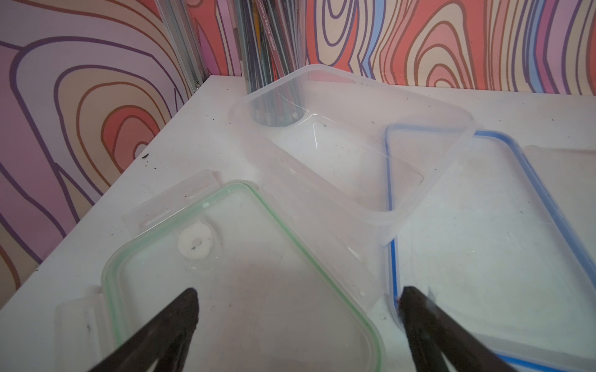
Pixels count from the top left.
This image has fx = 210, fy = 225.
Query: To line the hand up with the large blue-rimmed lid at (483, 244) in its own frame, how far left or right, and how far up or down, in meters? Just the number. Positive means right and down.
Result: (0.162, 0.039)
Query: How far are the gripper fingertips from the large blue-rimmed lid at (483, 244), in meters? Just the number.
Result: 0.184
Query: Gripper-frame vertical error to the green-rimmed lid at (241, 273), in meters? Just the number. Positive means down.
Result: 0.052
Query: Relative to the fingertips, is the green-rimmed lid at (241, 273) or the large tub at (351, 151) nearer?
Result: green-rimmed lid
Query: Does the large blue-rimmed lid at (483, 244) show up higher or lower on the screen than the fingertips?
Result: higher
